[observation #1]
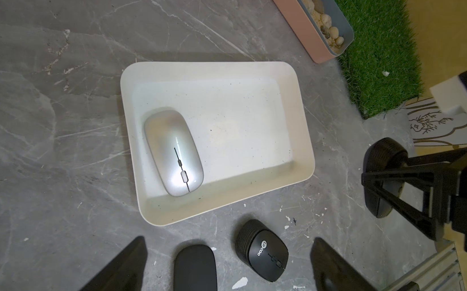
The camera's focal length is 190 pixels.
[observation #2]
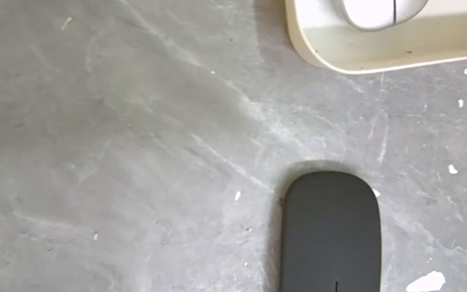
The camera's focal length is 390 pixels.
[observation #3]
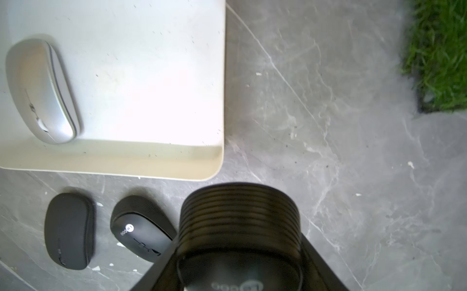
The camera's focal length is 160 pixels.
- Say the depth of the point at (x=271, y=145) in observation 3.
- approximately 203 millimeters
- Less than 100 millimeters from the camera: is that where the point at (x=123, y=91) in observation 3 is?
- nope
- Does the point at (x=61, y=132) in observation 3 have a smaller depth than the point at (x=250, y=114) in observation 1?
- yep
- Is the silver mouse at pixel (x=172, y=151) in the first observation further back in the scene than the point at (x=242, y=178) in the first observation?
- nope
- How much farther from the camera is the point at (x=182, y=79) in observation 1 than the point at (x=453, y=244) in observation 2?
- 59 millimeters
